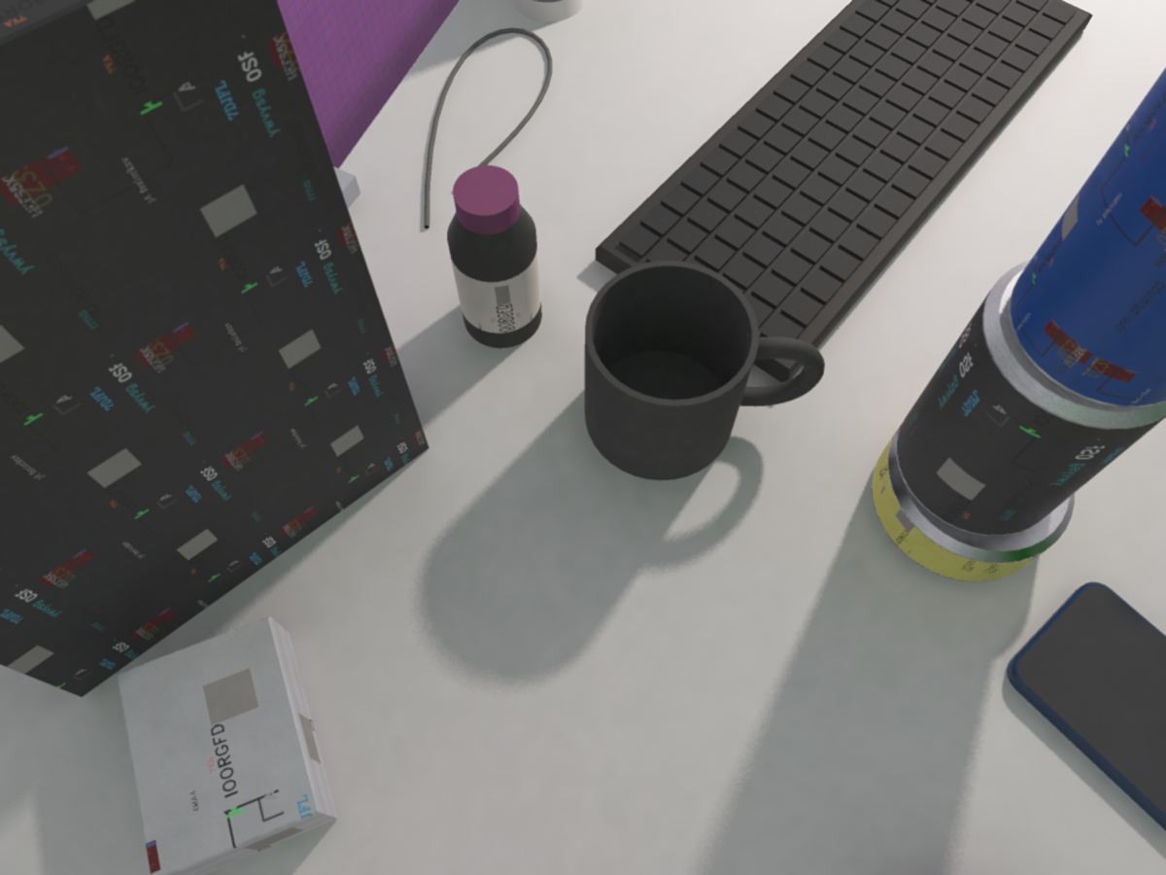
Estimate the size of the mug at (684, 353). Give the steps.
Physical size ≈ 9.9 cm
Edge pixels: (586, 426), (750, 305)
Size in the image = √((750 − 586)² + (426 − 305)²) = 204 px
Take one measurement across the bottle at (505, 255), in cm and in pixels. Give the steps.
Physical size ≈ 4.2 cm
Edge pixels: (451, 260), (538, 252)
Size in the image = √((538 − 451)² + (260 − 252)²) = 87 px
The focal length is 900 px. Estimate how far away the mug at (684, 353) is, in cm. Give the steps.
Distance = focal length × physical size ÷ size in the image = 900 × 9.9 ÷ 204 = 43.7 cm
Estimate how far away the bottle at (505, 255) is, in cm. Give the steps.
Distance = focal length × physical size ÷ size in the image = 900 × 4.2 ÷ 87 = 43.4 cm
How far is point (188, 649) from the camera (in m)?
0.382
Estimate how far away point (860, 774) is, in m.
0.388
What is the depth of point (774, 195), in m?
0.514
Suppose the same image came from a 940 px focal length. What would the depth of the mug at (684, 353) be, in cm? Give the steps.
Distance = focal length × physical size ÷ size in the image = 940 × 9.9 ÷ 204 = 45.6 cm
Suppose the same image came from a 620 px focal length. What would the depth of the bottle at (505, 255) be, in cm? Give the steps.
Distance = focal length × physical size ÷ size in the image = 620 × 4.2 ÷ 87 = 29.9 cm
